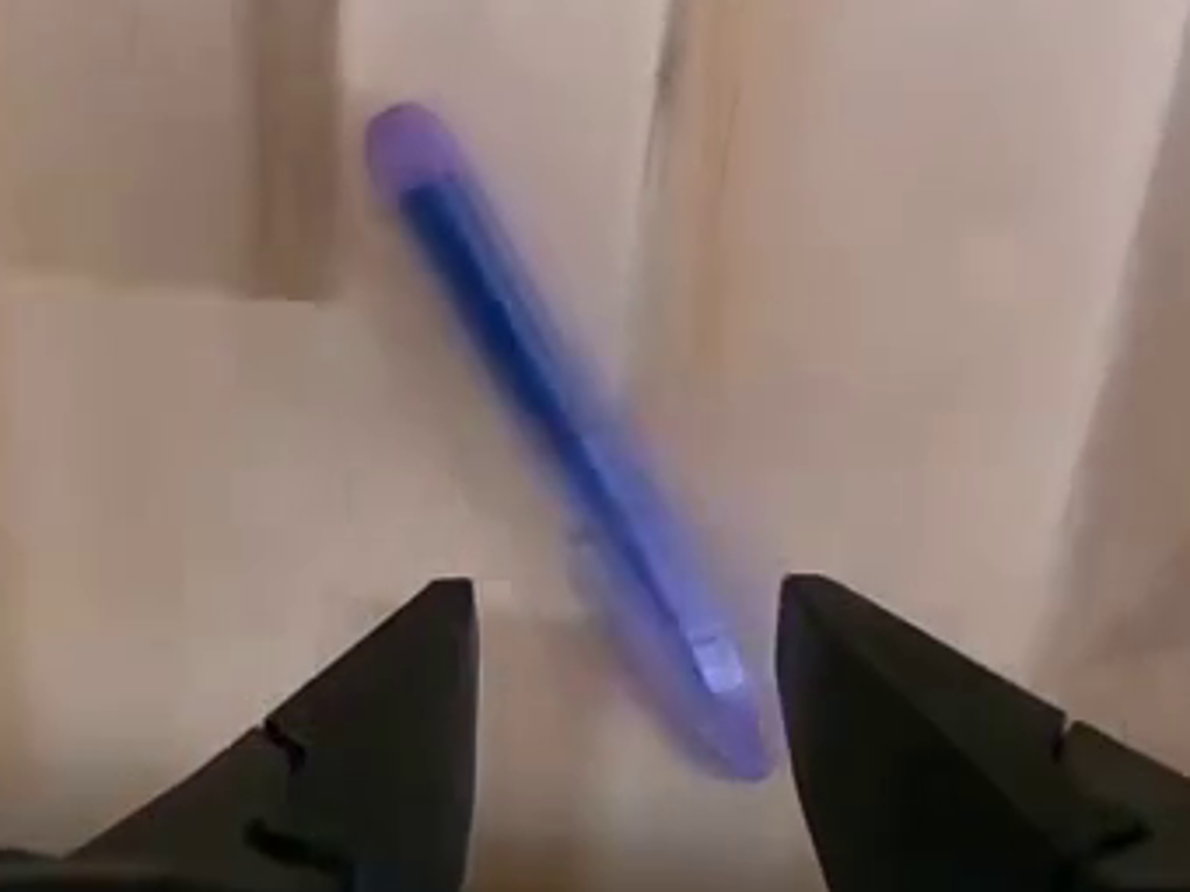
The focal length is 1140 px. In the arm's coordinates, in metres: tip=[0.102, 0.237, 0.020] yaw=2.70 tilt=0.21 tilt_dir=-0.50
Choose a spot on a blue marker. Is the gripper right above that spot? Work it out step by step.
Blue marker: at (547, 428)
Spot straight below the gripper: (684, 462)
Offset right in the picture ≈ -0.017 m
Offset up in the picture ≈ 0.004 m
Picture right, in the arm's axes = (cos(yaw), sin(yaw)) = (cos(2.70), sin(2.70)) = (-0.904, 0.427)
Picture up, in the arm's axes = (-sin(yaw), cos(yaw)) = (-0.427, -0.904)
Move = offset right · picture right + offset up · picture up = -0.017 · (-0.904, 0.427) + 0.004 · (-0.427, -0.904) = (0.014, -0.011) m
New position = tip + move = (0.102, 0.237) + (0.014, -0.011) = (0.116, 0.226) m
Length of the move = √(0.014² + (-0.011)²) = 0.018 m
Lined up (within 0.02 m)? 0.018 < 0.02, so yes
